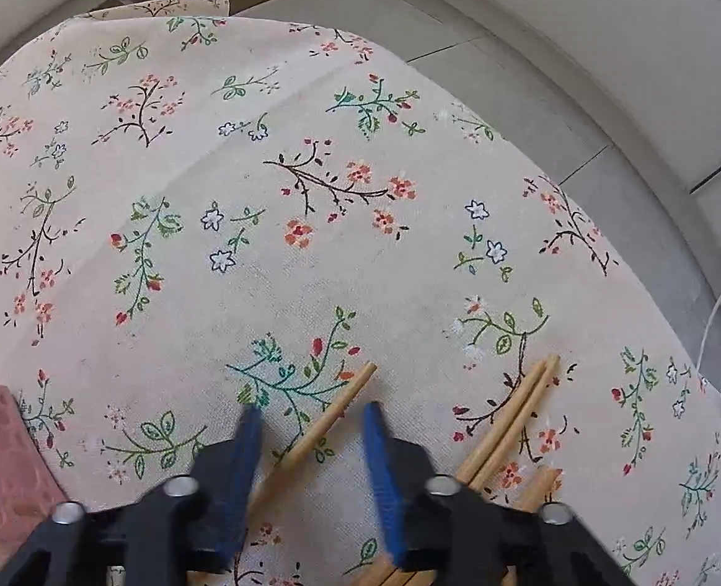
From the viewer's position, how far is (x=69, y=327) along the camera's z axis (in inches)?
4.76

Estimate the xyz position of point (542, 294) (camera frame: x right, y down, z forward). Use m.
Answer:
(0.073, 0.000, 0.141)

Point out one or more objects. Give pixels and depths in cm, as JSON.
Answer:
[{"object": "tablecloth", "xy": [253, 178], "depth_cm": 14.5}, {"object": "single chopstick", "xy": [327, 420], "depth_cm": 11.9}]

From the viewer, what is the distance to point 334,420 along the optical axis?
0.393 ft

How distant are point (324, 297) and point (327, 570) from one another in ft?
0.317

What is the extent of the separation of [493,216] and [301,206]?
0.254ft

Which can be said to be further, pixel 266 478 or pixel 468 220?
pixel 468 220

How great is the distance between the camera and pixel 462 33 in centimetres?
57.6

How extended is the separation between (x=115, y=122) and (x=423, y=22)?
64.2cm

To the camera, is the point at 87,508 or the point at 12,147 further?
the point at 12,147

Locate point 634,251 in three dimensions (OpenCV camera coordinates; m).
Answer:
(0.420, -0.071, 0.470)

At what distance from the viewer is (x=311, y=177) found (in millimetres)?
147

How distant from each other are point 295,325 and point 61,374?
0.099 meters

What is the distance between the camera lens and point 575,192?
485 mm

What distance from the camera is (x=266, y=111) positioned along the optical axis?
0.156m

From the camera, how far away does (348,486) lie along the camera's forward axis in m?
0.115

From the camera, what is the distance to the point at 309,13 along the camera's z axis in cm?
55.8

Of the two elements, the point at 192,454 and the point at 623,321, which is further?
the point at 623,321
